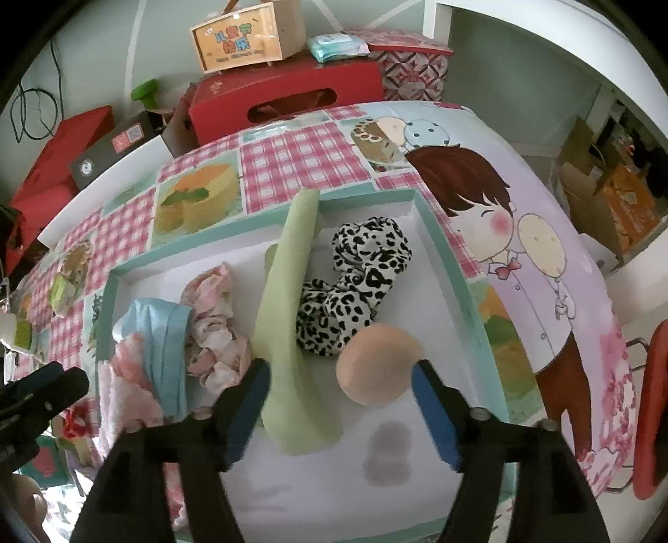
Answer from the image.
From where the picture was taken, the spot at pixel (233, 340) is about 0.143 m away.
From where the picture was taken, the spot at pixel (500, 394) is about 0.119 m away.
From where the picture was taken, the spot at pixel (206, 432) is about 0.064 m away.
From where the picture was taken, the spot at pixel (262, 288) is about 0.183 m away.
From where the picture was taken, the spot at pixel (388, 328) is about 0.124 m away.
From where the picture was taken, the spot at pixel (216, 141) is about 0.276 m away.
